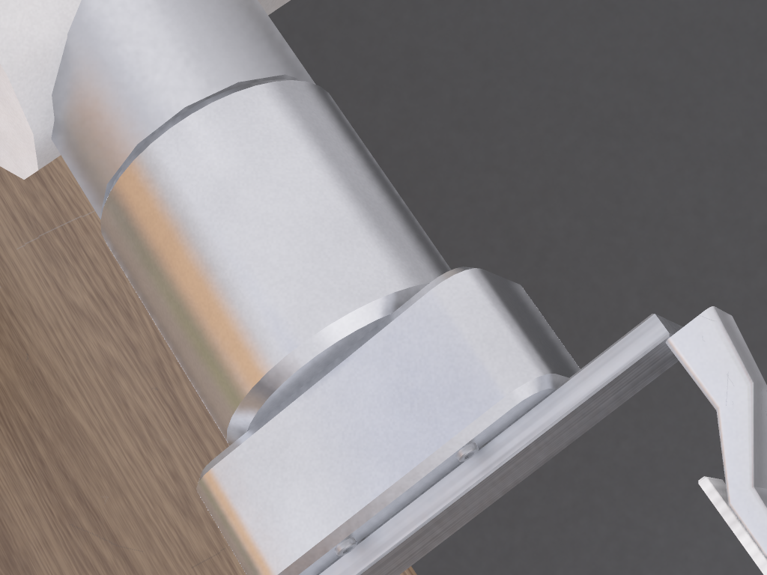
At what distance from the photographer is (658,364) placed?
0.38m

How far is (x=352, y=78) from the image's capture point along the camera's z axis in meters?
1.68

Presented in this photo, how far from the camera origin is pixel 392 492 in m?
0.38

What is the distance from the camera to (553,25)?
1711 mm

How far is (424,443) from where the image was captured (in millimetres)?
373

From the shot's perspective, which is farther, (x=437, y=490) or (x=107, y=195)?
(x=107, y=195)

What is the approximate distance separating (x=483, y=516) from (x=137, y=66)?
1050 millimetres

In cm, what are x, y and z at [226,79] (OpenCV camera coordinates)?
(-3.5, -4.7, 40.4)

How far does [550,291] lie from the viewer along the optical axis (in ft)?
5.05

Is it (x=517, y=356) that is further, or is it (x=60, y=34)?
(x=60, y=34)

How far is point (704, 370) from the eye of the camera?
364mm

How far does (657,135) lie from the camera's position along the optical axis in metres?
1.63

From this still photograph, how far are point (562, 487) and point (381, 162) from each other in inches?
14.35

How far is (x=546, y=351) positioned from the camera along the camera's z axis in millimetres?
381

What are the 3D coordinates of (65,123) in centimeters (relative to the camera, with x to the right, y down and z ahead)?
(-7.4, -3.8, 41.8)

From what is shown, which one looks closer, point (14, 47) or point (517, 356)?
point (517, 356)

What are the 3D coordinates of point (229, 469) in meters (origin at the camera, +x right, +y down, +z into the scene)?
(-0.033, 0.040, 0.391)

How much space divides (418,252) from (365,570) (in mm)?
70

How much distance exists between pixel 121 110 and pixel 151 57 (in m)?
0.01

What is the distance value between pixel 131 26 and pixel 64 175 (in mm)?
392
